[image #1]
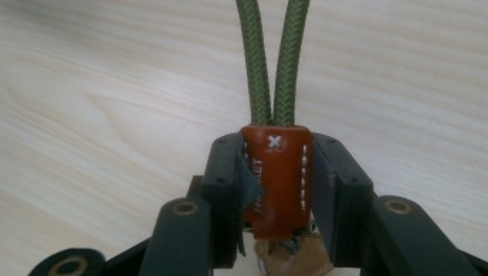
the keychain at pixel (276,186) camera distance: 86 mm
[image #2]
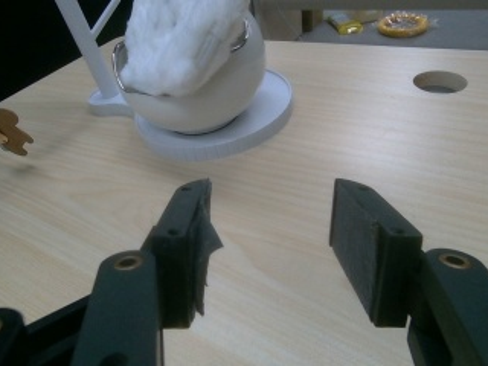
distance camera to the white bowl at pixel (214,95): 259 mm
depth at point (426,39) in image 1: 161 mm
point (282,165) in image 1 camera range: 84 mm
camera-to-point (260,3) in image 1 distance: 185 mm
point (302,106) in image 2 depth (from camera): 347 mm
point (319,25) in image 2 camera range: 2188 mm
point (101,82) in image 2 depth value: 391 mm
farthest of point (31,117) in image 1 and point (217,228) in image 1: Point (31,117) in image 1
